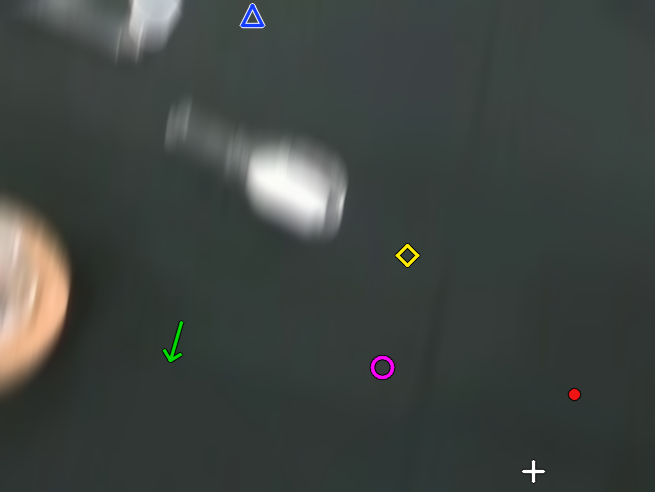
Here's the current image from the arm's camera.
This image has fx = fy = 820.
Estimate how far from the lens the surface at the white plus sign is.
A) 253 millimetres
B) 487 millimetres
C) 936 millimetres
B)
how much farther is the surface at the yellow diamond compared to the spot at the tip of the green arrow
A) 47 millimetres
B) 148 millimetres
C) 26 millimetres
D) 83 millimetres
D)
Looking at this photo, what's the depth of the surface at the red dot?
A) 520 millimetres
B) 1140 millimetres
A)
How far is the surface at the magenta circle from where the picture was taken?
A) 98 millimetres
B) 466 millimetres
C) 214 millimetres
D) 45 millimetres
B)
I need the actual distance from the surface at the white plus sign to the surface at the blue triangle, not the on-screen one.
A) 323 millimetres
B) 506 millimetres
A)
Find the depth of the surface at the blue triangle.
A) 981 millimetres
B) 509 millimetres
B)
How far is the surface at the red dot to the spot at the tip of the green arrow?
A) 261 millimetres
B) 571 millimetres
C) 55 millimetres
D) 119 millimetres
A)
